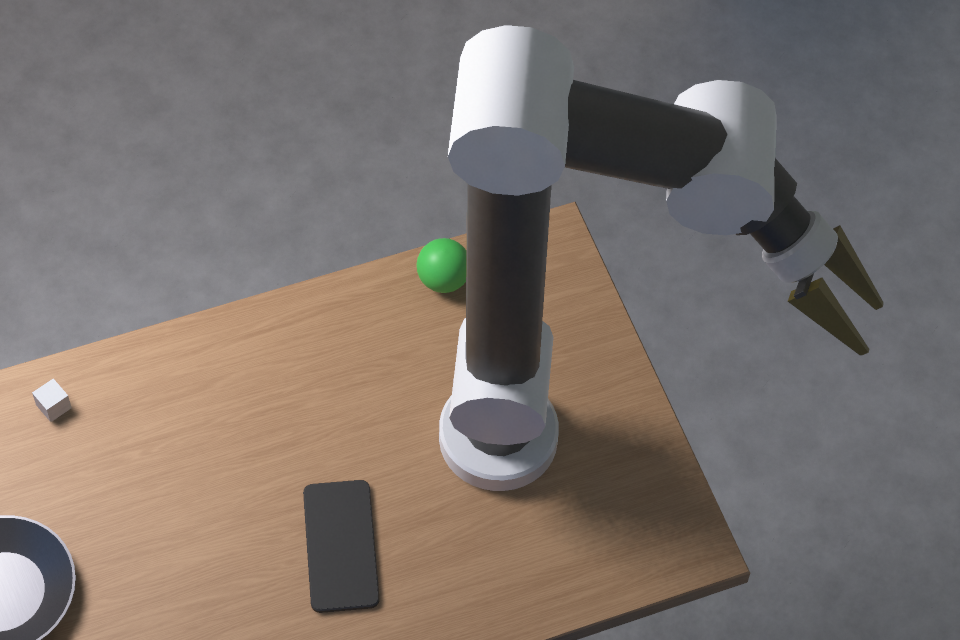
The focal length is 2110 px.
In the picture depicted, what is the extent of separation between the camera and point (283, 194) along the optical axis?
3.646m

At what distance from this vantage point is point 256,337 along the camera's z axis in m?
2.553

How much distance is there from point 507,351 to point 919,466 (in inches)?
53.50

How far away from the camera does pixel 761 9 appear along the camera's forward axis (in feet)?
12.745

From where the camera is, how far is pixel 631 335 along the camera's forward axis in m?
2.565

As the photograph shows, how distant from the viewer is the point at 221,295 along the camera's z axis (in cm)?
353.6

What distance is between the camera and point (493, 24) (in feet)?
12.642

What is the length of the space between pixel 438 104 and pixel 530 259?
66.79 inches

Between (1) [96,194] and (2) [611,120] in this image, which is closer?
(2) [611,120]

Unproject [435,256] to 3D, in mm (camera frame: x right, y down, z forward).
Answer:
(-54, -77, 2543)

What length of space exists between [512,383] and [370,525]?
0.261 metres

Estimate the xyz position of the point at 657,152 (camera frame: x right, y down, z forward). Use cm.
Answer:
(16.9, -16.0, 201.1)

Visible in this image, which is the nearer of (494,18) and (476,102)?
(476,102)

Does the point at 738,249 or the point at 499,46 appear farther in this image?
the point at 738,249

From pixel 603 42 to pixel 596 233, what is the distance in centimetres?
42.0

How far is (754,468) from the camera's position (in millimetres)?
3385

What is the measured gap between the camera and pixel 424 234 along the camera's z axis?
3608 millimetres

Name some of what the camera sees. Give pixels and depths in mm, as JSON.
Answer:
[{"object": "cube", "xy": [51, 400], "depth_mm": 2467}]
